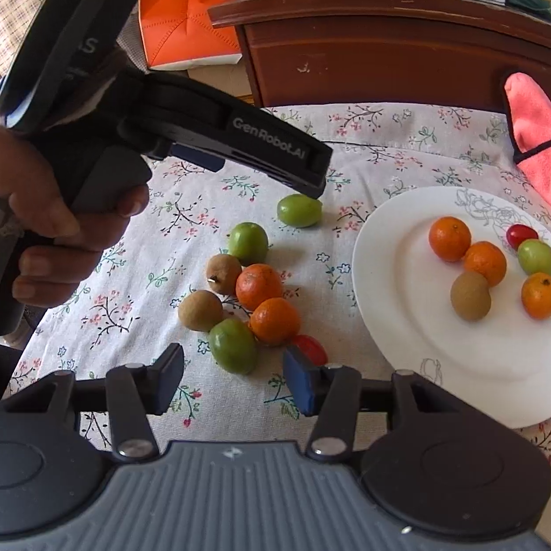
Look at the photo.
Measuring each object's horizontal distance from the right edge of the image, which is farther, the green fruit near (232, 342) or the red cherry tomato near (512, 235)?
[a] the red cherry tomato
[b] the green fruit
[b]
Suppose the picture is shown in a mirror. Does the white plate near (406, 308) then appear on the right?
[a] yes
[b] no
[b]
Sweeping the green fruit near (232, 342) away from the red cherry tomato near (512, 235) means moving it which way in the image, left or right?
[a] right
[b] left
[b]
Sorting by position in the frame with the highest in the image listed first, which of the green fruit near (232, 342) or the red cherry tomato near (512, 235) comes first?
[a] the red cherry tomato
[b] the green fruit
[a]
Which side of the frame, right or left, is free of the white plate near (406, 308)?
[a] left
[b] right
[a]
